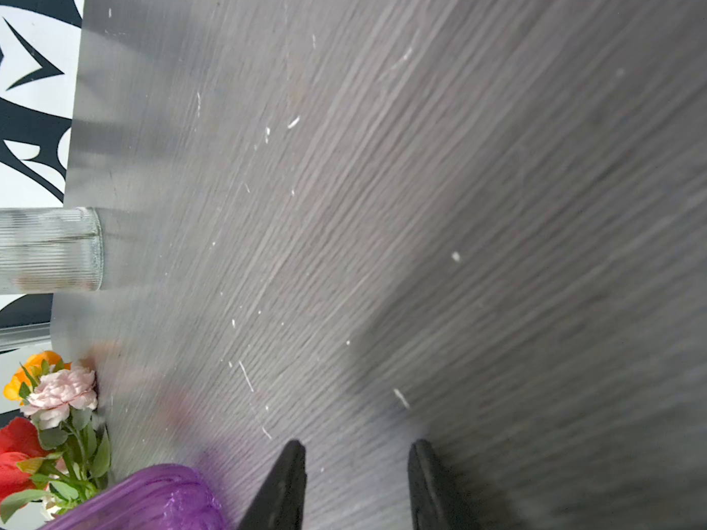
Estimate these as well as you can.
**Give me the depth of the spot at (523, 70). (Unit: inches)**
2.8 inches

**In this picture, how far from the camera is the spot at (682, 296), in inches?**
2.2 inches

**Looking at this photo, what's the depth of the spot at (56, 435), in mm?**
392 millimetres

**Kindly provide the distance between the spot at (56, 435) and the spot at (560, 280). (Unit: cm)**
52.3 centimetres

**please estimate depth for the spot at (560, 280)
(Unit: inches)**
2.7 inches

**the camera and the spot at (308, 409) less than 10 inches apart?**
Yes

